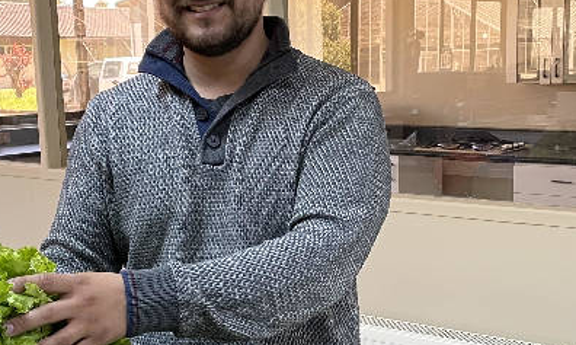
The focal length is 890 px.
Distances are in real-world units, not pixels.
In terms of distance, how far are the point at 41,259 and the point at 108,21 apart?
3122 mm

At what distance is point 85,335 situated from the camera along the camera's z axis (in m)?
1.18

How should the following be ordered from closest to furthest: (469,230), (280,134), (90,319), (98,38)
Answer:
(90,319), (280,134), (469,230), (98,38)

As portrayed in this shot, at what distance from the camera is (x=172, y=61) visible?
157 cm

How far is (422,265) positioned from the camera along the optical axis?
305 cm

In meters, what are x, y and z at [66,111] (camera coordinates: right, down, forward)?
(-1.00, -0.27, 4.22)

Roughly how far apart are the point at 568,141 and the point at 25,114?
102 inches

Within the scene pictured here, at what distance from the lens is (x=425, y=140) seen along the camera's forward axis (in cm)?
369

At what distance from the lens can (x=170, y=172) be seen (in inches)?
58.1

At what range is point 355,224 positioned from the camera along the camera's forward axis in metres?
1.34

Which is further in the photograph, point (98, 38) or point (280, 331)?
point (98, 38)

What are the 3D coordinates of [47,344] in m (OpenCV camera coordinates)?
(-0.31, 0.22, 1.17)

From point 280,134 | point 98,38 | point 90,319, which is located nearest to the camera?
point 90,319

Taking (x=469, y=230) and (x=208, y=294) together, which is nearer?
(x=208, y=294)

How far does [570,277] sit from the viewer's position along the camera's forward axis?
8.91 ft

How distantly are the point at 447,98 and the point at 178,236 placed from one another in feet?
11.2

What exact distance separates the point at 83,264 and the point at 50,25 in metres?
2.93

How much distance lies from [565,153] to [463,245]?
1.54ft

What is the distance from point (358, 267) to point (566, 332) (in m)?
1.61

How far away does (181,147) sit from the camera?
1483 millimetres

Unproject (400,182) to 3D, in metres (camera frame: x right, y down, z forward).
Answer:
(0.42, 0.04, 3.27)

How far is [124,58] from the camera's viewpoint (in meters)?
4.28

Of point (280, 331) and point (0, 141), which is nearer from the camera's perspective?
point (280, 331)
